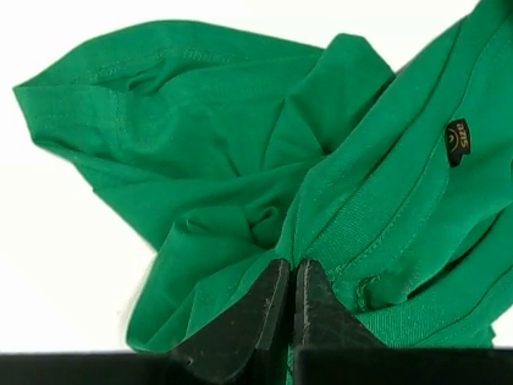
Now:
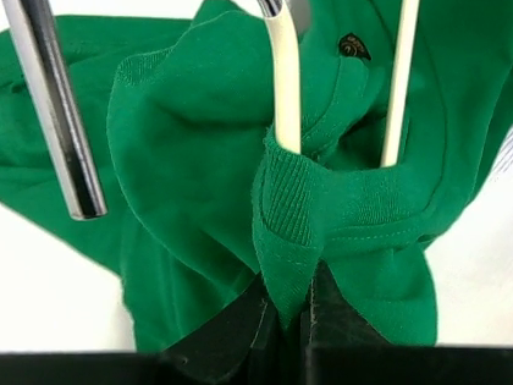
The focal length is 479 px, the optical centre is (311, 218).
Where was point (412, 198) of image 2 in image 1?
out of view
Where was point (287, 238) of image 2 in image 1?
moved
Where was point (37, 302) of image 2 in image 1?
hidden
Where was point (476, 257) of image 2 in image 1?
hidden
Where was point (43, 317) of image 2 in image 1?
hidden
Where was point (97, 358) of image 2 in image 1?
on the gripper
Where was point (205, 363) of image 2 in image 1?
on the gripper
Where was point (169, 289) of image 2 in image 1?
out of view
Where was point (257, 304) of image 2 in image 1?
on the gripper
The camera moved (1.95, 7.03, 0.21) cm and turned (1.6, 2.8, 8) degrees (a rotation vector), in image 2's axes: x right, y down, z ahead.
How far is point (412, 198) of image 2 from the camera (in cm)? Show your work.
Match in image 1: out of view, so can't triangulate
Depth ~ 15.8 cm
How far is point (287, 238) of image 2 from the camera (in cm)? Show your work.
Match in image 1: it moved, so can't triangulate
Depth ~ 11.4 cm
